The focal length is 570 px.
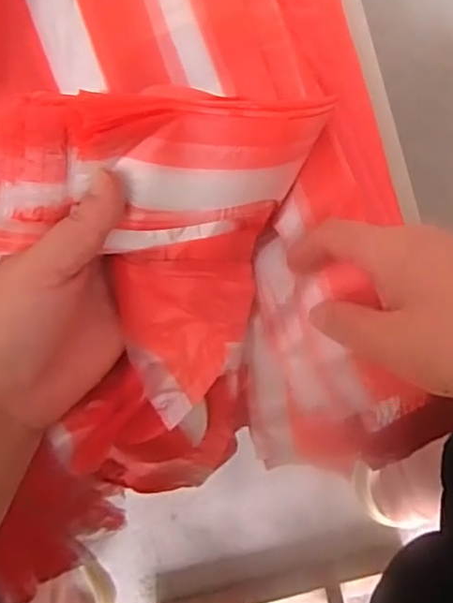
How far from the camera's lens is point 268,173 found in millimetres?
324

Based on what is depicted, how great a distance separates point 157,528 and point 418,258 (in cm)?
66.4

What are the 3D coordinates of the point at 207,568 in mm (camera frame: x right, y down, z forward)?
(-17, 330, 830)

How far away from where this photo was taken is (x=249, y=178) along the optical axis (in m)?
0.320

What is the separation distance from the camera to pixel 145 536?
82.7cm

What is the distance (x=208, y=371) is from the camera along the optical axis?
0.964ft

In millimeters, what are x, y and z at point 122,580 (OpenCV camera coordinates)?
(-125, 338, 829)

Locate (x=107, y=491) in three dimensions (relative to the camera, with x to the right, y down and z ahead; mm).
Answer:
(-73, 113, 403)

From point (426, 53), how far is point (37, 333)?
798 mm

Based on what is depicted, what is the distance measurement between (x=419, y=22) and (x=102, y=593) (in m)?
0.902

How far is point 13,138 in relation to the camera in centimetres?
25.8

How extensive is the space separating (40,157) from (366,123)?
0.225 m

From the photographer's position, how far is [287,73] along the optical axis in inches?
12.87

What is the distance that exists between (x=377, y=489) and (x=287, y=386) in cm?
42.6

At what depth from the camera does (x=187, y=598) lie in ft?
2.693

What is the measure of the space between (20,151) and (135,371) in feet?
0.426

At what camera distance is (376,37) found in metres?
0.824

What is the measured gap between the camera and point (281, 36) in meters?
0.328
